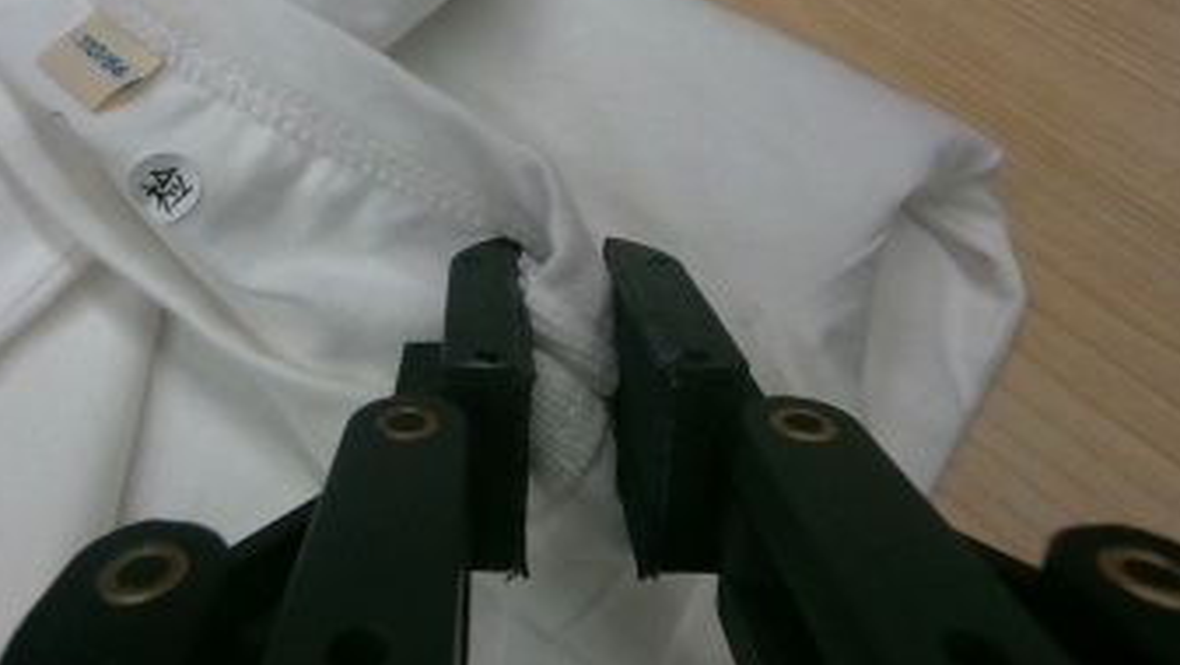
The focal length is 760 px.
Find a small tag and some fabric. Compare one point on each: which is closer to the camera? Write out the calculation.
Small tag: pixel (92, 61), depth: about 9.5 cm
Fabric: pixel (57, 365), depth: about 11.8 cm
Depths: 9.5 < 11.8
Answer: small tag
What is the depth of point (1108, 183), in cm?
14.6
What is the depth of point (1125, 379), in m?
0.130
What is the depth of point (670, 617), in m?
0.096
